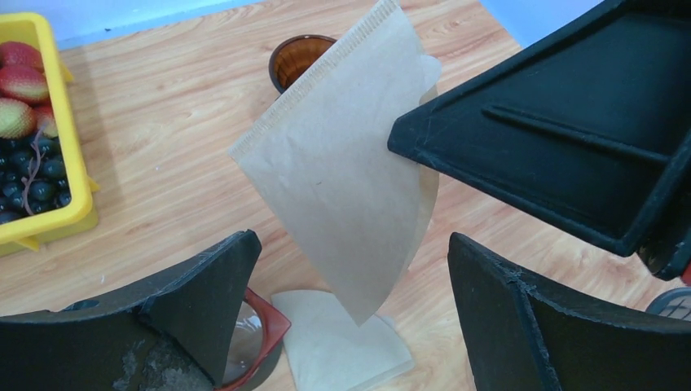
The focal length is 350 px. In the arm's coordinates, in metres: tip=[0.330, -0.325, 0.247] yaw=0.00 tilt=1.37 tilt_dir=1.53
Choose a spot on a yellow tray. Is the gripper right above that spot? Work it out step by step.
Yellow tray: at (24, 28)
Where the gripper would land: (342, 253)
Gap right in the image ≈ -0.319 m
Gap up in the image ≈ 0.273 m
Image right, in the arm's axes = (cos(yaw), sin(yaw)) = (cos(0.00), sin(0.00)) = (1.000, 0.000)
Image up, in the arm's axes = (-sin(yaw), cos(yaw)) = (0.000, 1.000)
Move = gap right × image right + gap up × image up = -0.319 × (1.000, 0.000) + 0.273 × (0.000, 1.000) = (-0.319, 0.273) m
New position = tip + move = (0.330, -0.325) + (-0.319, 0.273) = (0.011, -0.052) m
Distance to move = √((-0.319)² + 0.273²) = 0.420 m
Lined up (within 0.02 m)? 0.420 ≥ 0.02, so no
